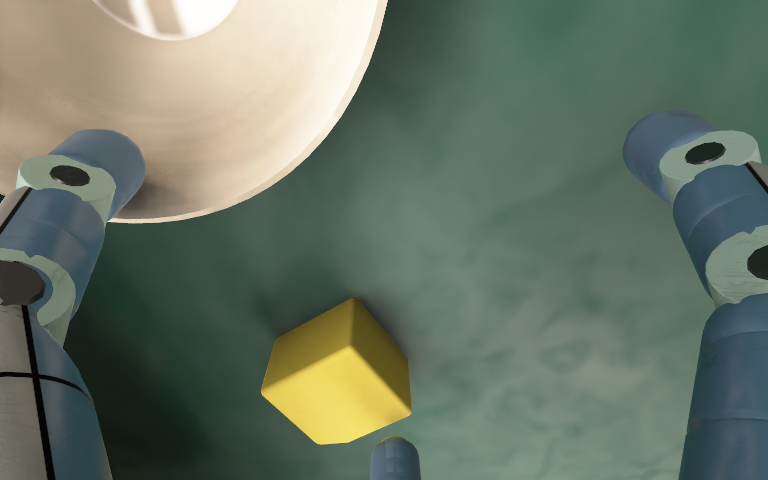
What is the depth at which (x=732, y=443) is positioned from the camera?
5.1cm

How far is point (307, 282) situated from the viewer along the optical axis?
0.623ft

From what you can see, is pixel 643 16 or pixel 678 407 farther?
pixel 678 407

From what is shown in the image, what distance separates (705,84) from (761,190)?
0.10 meters

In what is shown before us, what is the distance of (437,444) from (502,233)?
12.8 cm

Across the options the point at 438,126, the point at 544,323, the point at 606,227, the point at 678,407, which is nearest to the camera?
the point at 438,126

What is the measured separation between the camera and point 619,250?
184 mm

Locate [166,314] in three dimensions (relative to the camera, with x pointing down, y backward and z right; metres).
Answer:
(0.032, -0.197, -0.094)

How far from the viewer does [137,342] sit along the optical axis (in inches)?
8.07

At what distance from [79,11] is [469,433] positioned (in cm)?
23.7

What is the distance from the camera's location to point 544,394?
224 millimetres

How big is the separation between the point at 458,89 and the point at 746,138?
3.31 inches

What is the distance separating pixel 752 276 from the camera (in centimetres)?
6.5

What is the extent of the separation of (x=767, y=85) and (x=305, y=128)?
0.507 ft

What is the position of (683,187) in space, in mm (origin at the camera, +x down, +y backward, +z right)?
(-10, -88, 58)

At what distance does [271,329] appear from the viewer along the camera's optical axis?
0.20 metres

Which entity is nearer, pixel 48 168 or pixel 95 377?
pixel 48 168

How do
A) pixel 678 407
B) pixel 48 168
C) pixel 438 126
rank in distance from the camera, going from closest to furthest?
pixel 48 168 < pixel 438 126 < pixel 678 407

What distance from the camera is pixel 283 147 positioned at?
112mm

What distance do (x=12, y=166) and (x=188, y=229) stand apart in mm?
66

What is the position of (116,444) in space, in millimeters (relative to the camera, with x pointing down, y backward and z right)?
(107, -239, -139)

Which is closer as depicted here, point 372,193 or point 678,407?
point 372,193

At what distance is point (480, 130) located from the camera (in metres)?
0.16
